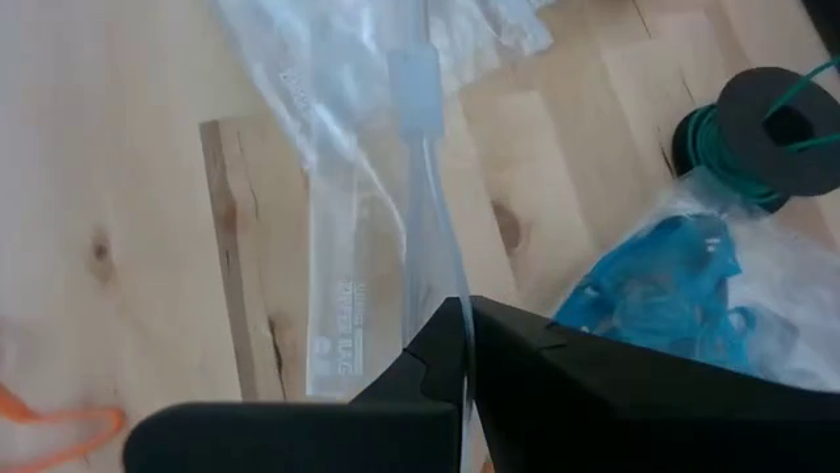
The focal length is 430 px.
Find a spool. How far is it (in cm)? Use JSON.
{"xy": [801, 172], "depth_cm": 19.1}
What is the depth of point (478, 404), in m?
0.091
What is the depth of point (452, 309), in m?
0.094
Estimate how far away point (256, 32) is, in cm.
22.2
